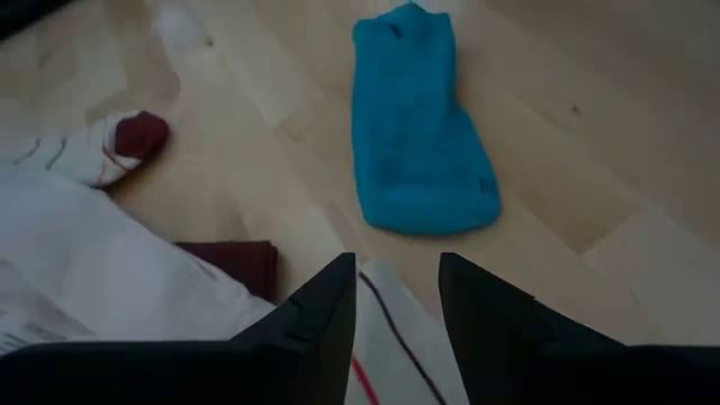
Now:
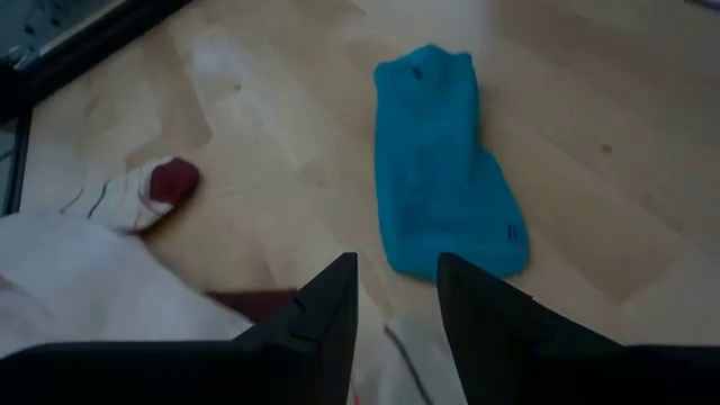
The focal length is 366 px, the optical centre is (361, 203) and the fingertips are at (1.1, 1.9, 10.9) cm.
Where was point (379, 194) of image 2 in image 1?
[356, 149]
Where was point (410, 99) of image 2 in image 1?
[389, 55]
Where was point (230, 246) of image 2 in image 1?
[201, 201]
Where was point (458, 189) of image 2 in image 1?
[433, 144]
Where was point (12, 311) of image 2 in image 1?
out of view
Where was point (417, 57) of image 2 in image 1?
[398, 15]
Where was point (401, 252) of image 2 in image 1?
[376, 207]
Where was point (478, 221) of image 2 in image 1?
[452, 174]
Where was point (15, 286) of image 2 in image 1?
out of view
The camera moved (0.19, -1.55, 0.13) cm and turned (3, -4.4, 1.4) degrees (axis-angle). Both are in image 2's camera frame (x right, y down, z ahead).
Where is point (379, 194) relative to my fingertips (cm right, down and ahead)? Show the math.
In image 1: (356, 149)
Lens distortion: small
Corrected for the turn = (356, 149) rotated by (-3, 4.4, -1.4) degrees = (383, 168)
Shift in y = 168 - 194 = -26 px
Pixels from centre = 168 - 203 = -35 px
Depth = (focal length * move down - pixels from centre * move ahead) / shift = (366 * (-1.55) - (-35) * 0.13) / (-26) = (-567.3 - (-4.55)) / (-26) = -562.75 / (-26) = 21.6 cm
Right of the camera = (x - centre x) * depth / focal length = (379 - 361) * 21.6 / 366 = 1.1 cm
Down from the camera = (y - centre y) * depth / focal length = (194 - 203) * 21.6 / 366 = -0.5 cm
From the fingertips = (right, down, depth) - fingertips = (1.1, -0.5, 21.6) - (1.1, 1.9, 10.9) = (0.0, -2.4, 10.7) cm
Between the fingers? no
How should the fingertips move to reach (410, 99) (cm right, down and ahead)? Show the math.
In image 1: (389, 55)
Lens distortion: small
Corrected for the turn = (389, 55) rotated by (-3, 4.4, -1.4) degrees = (413, 75)
Shift in y = 75 - 99 = -24 px
Pixels from centre = 75 - 203 = -128 px
Depth = (focal length * move down - pixels from centre * move ahead) / shift = (366 * (-1.55) - (-128) * 0.13) / (-24) = (-567.3 - (-16.64)) / (-24) = -550.66 / (-24) = 22.9 cm
Right of the camera = (x - centre x) * depth / focal length = (410 - 361) * 22.9 / 366 = 3.1 cm
Down from the camera = (y - centre y) * depth / focal length = (99 - 203) * 22.9 / 366 = -6.5 cm
From the fingertips = (right, down, depth) - fingertips = (3.1, -6.5, 22.9) - (1.1, 1.9, 10.9) = (2.0, -8.4, 12.0) cm
Between the fingers? no
